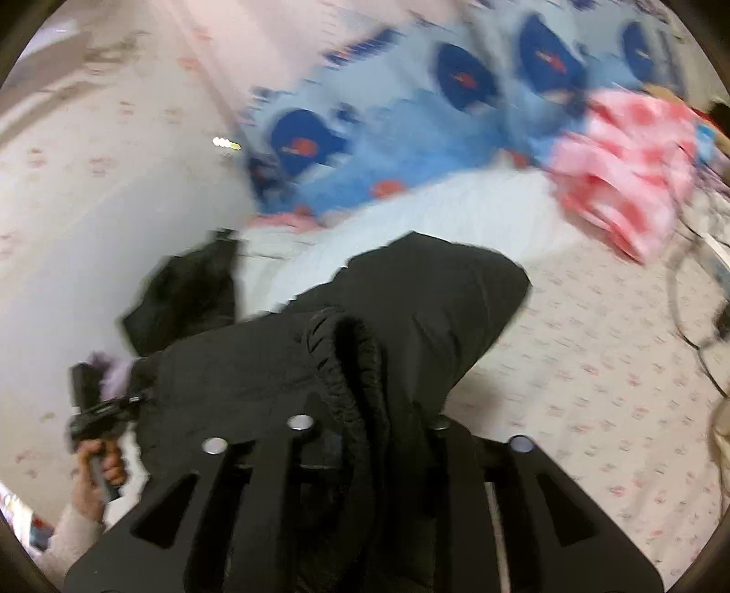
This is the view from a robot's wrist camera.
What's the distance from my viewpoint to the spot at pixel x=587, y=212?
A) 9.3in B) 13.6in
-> B
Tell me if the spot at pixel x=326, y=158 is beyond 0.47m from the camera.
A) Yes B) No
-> A
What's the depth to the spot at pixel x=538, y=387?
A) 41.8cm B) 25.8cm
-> B
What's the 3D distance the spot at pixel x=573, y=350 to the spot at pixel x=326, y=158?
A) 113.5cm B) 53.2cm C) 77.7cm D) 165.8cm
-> C
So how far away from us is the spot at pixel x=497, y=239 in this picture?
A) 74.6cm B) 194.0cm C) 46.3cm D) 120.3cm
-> C
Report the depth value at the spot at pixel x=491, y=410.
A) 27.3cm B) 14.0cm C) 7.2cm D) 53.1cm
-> A
